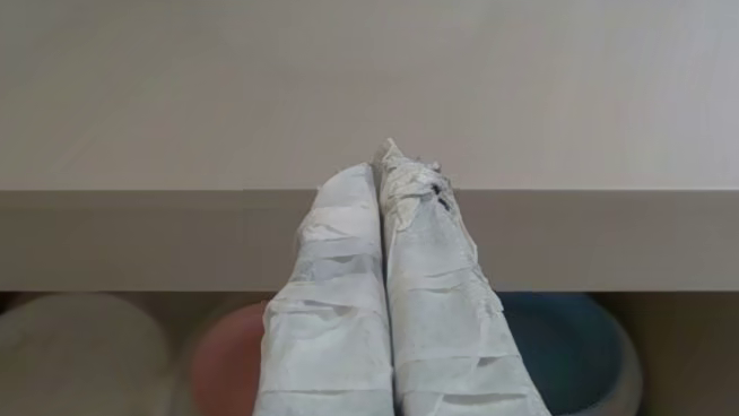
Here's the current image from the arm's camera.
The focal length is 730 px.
The surface at (557, 217) lies at roughly 43.5 centimetres from the camera.
The Euclidean distance from the surface at (580, 242) to the surface at (51, 237) measures 31.8 centimetres.
From the viewpoint of this photo, the surface at (500, 274) is 46.5 centimetres away.
The camera is separated from the surface at (580, 242) by 45.0 centimetres.
The depth at the surface at (51, 237) is 42.4 centimetres.
In this image, the depth of the surface at (529, 165) is roughly 43.5 centimetres.
